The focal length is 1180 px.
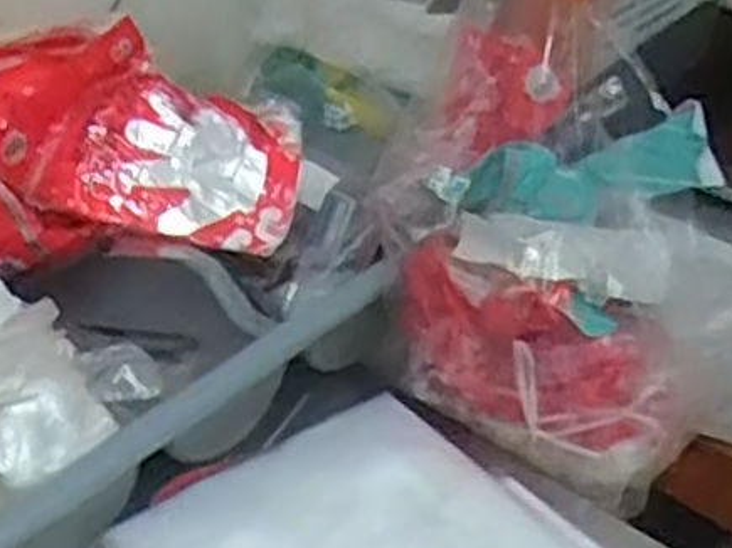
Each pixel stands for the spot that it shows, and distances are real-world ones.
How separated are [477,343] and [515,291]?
4.1cm

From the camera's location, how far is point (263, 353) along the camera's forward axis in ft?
2.36

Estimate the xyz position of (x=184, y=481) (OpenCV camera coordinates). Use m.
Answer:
(-0.109, 0.125, 0.705)

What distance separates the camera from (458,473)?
69.7 cm

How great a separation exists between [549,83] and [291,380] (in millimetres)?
255

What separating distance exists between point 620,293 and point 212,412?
0.25m

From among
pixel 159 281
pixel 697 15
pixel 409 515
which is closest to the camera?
pixel 409 515

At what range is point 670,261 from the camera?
0.70m

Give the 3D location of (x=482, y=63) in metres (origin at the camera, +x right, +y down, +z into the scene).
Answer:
(0.071, -0.129, 0.725)

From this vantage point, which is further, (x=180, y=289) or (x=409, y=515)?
(x=180, y=289)

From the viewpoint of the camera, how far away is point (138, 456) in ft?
2.11

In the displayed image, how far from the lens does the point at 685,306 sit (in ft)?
2.32

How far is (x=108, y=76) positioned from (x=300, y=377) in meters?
0.25

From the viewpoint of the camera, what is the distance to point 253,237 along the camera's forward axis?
2.690ft

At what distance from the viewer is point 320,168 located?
839mm

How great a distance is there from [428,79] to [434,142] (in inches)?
3.95

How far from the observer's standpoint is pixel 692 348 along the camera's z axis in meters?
0.71

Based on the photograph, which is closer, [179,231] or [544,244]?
[544,244]

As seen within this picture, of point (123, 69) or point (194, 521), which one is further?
point (123, 69)

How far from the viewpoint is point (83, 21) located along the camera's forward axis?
86.7cm

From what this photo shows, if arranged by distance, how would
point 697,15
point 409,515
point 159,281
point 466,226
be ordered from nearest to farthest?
point 409,515, point 466,226, point 159,281, point 697,15

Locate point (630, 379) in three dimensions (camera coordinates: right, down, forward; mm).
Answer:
(155, 62, 708)

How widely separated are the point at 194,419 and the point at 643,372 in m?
0.27
